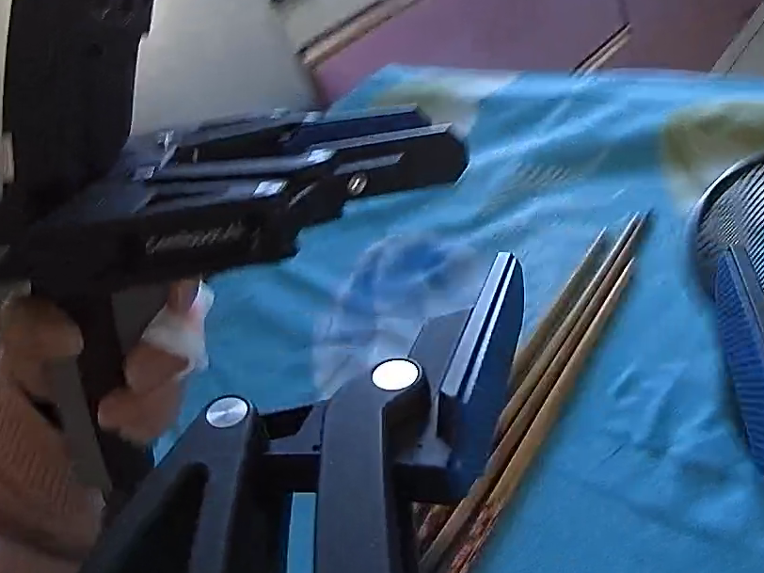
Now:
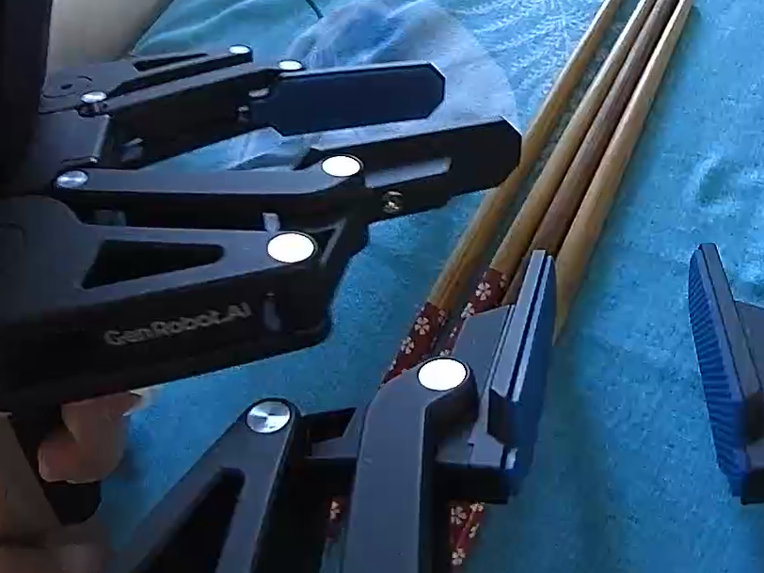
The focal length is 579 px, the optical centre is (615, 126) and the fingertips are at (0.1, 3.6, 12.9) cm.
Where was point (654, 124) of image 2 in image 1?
[598, 348]
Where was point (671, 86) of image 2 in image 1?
[613, 324]
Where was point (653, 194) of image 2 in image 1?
[591, 390]
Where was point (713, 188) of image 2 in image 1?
[626, 389]
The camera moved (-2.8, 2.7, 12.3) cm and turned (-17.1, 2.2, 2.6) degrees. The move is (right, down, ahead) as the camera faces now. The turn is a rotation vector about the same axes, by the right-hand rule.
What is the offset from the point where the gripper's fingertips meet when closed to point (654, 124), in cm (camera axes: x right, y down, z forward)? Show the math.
In image 1: (598, 348)
Lens distortion: small
With the camera's turn undone = (598, 348) rotated by (17.1, -2.2, -2.6) degrees = (583, 166)
Shift in x = 583 - 654 = -71 px
Pixels from centre = 583 - 615 = -32 px
Depth = (focal length · move right - pixels from centre · move ahead) / shift = (579 · (-2.8) - (-32) · 12.3) / (-71) = (-1621.2 - (-393.6)) / (-71) = -1227.6 / (-71) = 17.3 cm
Right of the camera = (x - centre x) · depth / focal length = (654 - 615) · 17.3 / 579 = 1.2 cm
Down from the camera = (y - centre y) · depth / focal length = (124 - 126) · 17.3 / 579 = -0.1 cm
Offset = (right, down, depth) - fingertips = (1.2, -0.1, 17.3) - (0.1, 3.6, 12.9) = (1.1, -3.7, 4.4) cm
Between the fingers? no
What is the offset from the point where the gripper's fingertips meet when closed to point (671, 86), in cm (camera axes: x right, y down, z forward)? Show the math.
In image 1: (613, 324)
Lens distortion: small
With the camera's turn undone = (613, 324) rotated by (17.1, -2.2, -2.6) degrees = (596, 144)
Shift in x = 596 - 671 = -75 px
Pixels from centre = 596 - 615 = -19 px
Depth = (focal length · move right - pixels from centre · move ahead) / shift = (579 · (-2.8) - (-19) · 12.3) / (-75) = (-1621.2 - (-233.7)) / (-75) = -1387.5 / (-75) = 18.5 cm
Right of the camera = (x - centre x) · depth / focal length = (671 - 615) · 18.5 / 579 = 1.8 cm
Down from the camera = (y - centre y) · depth / focal length = (86 - 126) · 18.5 / 579 = -1.3 cm
Offset = (right, down, depth) - fingertips = (1.8, -1.3, 18.5) - (0.1, 3.6, 12.9) = (1.7, -4.9, 5.6) cm
Between the fingers? no
